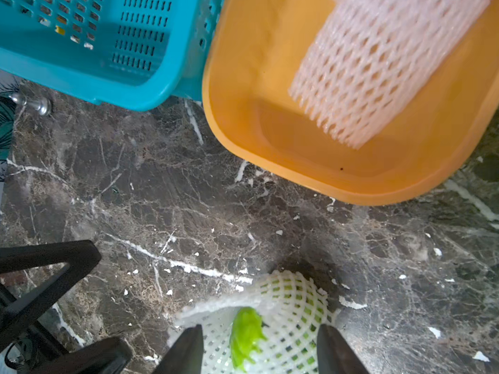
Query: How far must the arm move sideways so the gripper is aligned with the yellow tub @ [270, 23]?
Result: 10 millimetres to the right, roughly.
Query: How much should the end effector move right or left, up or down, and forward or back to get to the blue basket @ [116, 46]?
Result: That's 174 millimetres to the left, 121 millimetres up and 274 millimetres forward.
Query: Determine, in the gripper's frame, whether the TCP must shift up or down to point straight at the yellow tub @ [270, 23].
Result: In the gripper frame, pointing straight at the yellow tub @ [270, 23] requires the gripper to move up.
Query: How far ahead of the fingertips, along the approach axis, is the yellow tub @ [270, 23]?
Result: About 176 millimetres.
